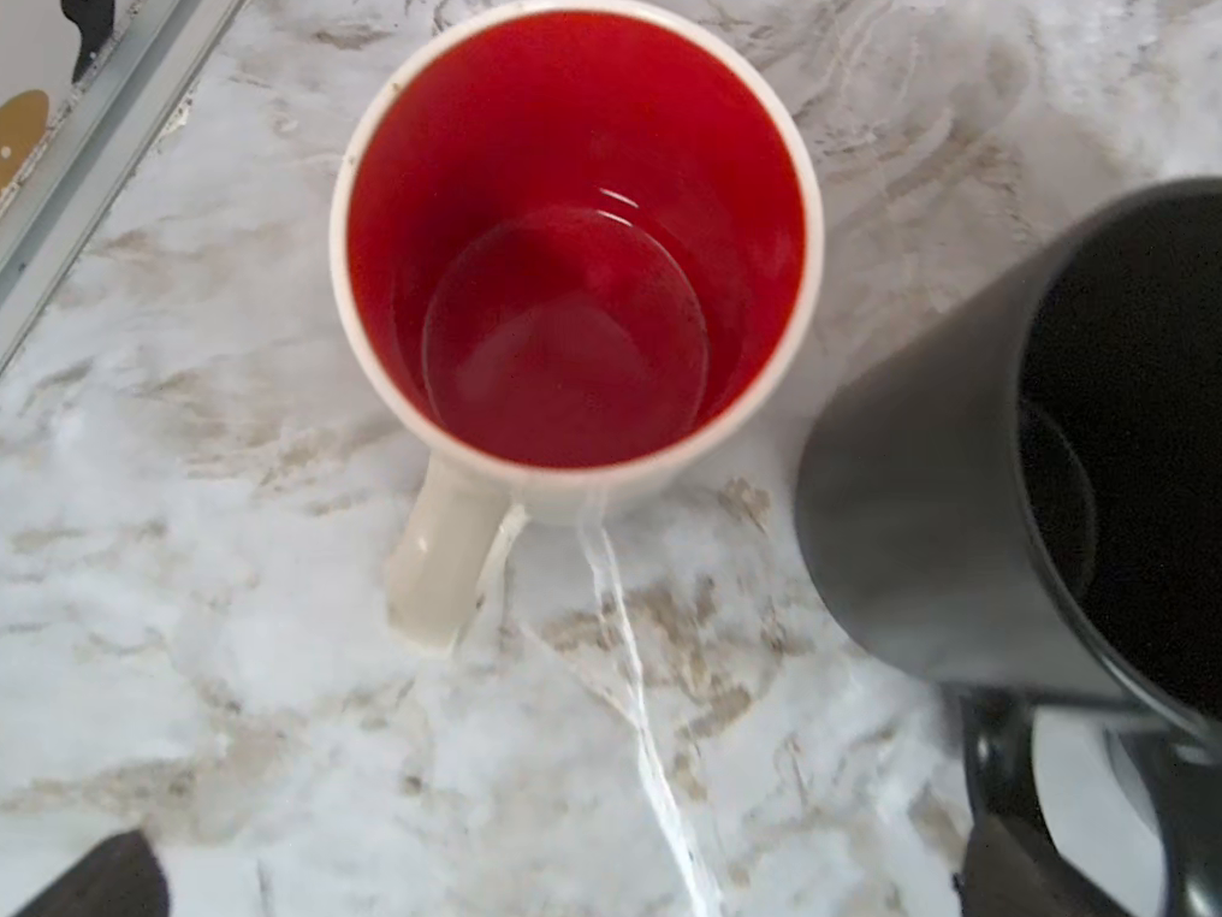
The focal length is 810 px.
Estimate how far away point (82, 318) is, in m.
0.213
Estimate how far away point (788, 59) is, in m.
0.234
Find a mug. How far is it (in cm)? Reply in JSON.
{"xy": [634, 268], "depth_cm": 21.5}
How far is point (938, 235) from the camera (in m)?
0.225
